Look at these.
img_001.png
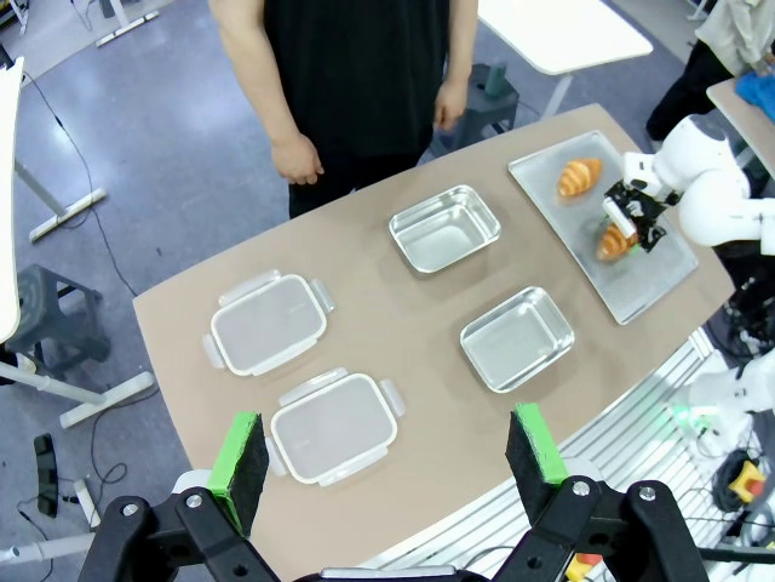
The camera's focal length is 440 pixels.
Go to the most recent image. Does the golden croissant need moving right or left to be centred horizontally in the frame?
Left
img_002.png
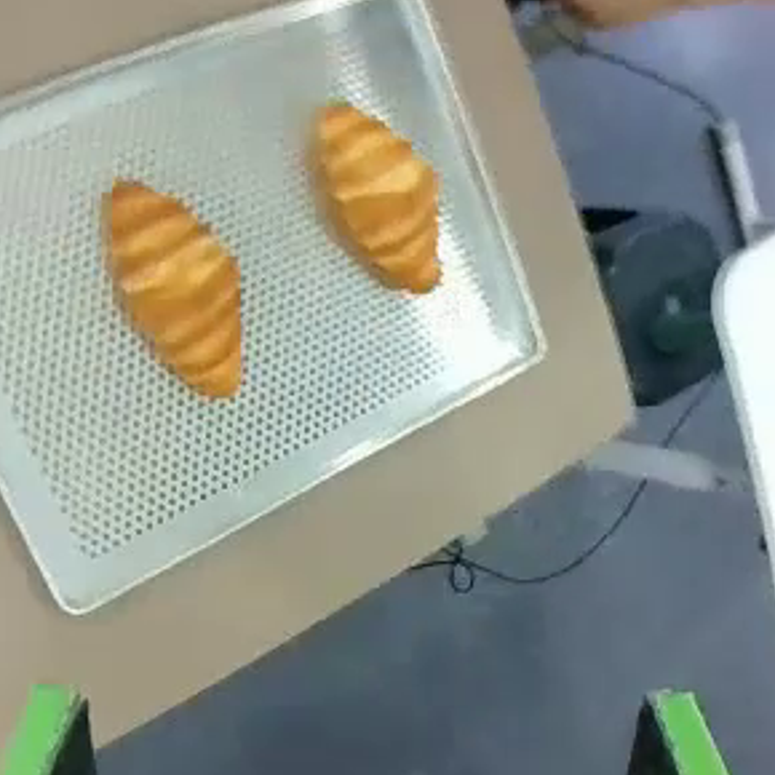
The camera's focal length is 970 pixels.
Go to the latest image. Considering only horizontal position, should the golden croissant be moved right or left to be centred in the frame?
Right
